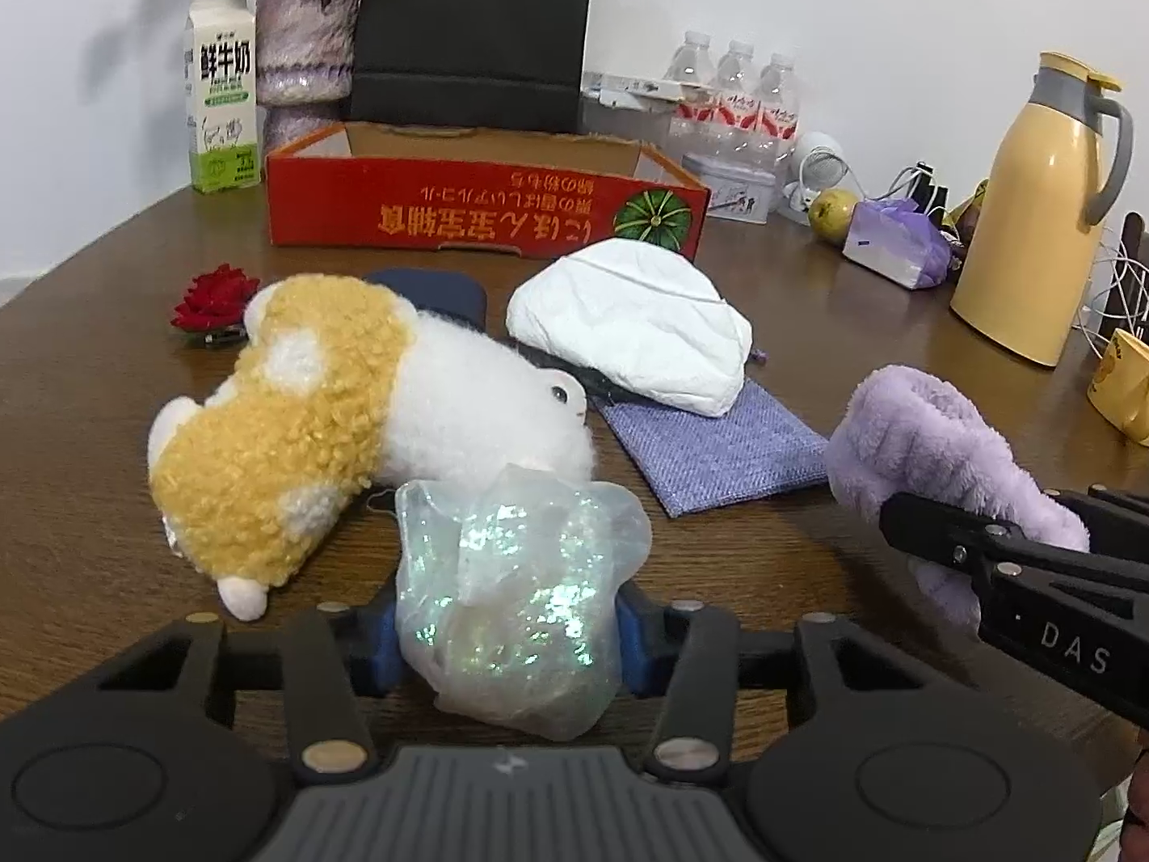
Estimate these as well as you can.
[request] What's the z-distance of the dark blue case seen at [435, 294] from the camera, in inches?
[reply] 11.4in
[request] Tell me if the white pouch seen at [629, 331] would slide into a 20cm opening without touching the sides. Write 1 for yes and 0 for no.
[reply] 1
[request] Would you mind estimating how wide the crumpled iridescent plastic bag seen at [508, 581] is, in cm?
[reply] 4.5cm
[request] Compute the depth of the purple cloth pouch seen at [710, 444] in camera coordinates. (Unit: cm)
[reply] 24.6cm
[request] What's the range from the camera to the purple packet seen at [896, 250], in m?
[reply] 0.528m
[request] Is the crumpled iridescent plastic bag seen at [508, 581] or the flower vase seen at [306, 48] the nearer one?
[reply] the crumpled iridescent plastic bag
